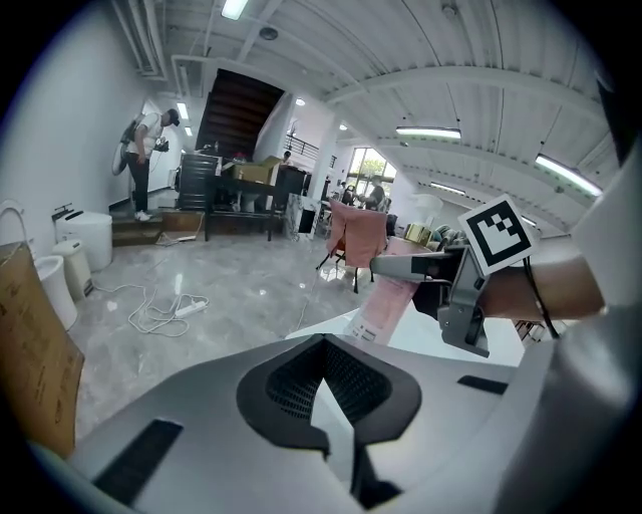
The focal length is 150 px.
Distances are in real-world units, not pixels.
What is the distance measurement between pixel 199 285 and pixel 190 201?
67.45 inches

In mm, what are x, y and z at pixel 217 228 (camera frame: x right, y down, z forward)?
(-1676, -468, 2128)

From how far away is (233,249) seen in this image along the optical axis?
174.6 cm

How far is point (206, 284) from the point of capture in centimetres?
107.1

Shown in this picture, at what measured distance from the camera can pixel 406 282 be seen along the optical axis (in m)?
0.187

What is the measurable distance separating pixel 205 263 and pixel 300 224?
1.643 metres

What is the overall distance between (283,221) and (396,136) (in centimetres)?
334.4

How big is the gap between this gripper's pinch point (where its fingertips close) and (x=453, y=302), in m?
0.132

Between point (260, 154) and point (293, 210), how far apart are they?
1.931 m

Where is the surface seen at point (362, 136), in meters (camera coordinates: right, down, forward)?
(0.982, -2.920, 2.996)

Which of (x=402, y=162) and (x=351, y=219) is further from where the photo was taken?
(x=402, y=162)

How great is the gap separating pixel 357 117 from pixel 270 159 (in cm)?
222.1

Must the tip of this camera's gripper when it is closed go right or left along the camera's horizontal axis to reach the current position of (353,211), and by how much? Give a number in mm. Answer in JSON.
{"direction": "right", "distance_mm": 285}

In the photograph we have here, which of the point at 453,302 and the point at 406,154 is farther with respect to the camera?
the point at 406,154

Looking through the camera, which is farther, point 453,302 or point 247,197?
point 247,197

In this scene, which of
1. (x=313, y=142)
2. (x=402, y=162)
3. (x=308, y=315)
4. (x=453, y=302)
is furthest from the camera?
(x=313, y=142)

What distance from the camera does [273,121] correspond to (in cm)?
255.9

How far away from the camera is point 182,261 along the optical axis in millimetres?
1209

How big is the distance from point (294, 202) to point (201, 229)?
159.8 cm

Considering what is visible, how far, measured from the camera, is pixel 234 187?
5.676 ft

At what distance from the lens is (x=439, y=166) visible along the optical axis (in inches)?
127.34

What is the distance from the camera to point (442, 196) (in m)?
4.446

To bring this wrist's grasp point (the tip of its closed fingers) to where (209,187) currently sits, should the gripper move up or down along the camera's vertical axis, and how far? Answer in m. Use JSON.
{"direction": "up", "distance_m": 0.930}

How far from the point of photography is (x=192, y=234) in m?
1.773

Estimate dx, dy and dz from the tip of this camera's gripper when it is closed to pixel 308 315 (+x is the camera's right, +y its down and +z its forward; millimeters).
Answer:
(-111, 401, 1021)

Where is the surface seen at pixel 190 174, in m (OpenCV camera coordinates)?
(-1.970, -1.250, 1.670)

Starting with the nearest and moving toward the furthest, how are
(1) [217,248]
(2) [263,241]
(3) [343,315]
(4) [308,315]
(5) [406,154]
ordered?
1. (3) [343,315]
2. (4) [308,315]
3. (1) [217,248]
4. (2) [263,241]
5. (5) [406,154]
